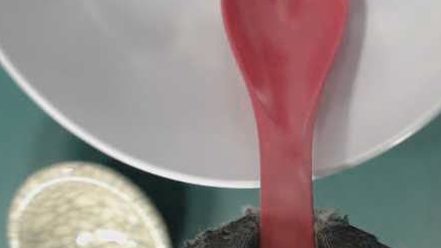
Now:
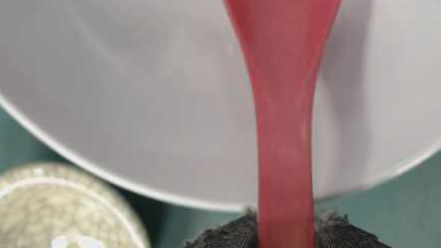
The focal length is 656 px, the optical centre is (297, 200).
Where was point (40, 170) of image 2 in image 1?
[68, 170]
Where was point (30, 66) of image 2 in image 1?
[55, 59]
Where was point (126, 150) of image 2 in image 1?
[143, 136]
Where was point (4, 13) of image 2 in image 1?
[32, 13]
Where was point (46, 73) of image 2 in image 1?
[70, 66]
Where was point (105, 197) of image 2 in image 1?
[126, 193]
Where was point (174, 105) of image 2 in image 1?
[188, 97]
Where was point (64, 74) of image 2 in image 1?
[86, 68]
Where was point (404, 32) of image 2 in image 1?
[401, 20]
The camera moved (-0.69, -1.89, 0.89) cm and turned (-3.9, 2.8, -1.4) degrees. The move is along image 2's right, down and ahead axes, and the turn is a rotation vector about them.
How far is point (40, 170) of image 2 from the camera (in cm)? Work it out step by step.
In image 1: (68, 170)
Lens distortion: small
Corrected for the turn = (68, 170) rotated by (3.9, -2.8, 1.4) degrees = (31, 118)
Parallax in y = 118 − 170 = -52 px
Pixels from centre = 118 − 200 = -82 px
Depth = (focal length × move down − pixels from centre × move ahead) / parallax = (656 × (-1.89) − (-82) × 0.89) / (-52) = (-1239.84 − (-72.98)) / (-52) = -1166.86 / (-52) = 22.4 cm
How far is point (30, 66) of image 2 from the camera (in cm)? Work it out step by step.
In image 1: (55, 59)
Lens distortion: small
Corrected for the turn = (55, 59) rotated by (3.9, -2.8, 1.4) degrees = (17, 2)
Parallax in y = 2 − 66 = -64 px
Pixels from centre = 2 − 200 = -198 px
Depth = (focal length × move down − pixels from centre × move ahead) / parallax = (656 × (-1.89) − (-198) × 0.89) / (-64) = (-1239.84 − (-176.22)) / (-64) = -1063.62 / (-64) = 16.6 cm
